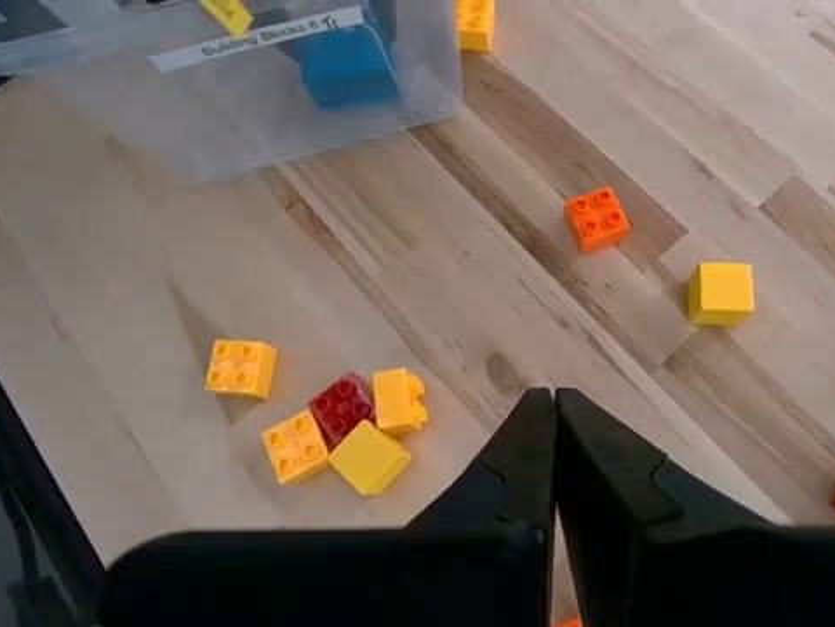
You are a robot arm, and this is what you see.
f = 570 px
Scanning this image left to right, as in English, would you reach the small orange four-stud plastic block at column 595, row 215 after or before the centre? after
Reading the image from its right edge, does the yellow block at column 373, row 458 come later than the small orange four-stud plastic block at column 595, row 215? yes
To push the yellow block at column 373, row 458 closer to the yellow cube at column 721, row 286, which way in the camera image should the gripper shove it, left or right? right
